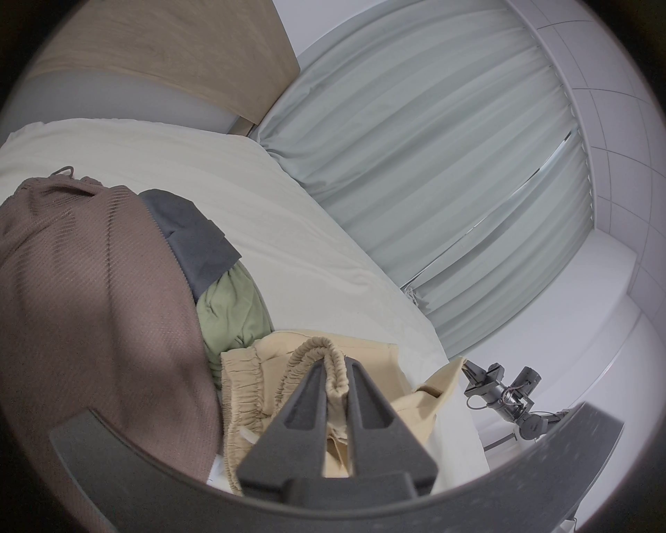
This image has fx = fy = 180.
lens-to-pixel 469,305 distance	139.2 centimetres
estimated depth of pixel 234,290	18.2 centimetres
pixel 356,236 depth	115.7 centimetres
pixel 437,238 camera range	111.6 centimetres
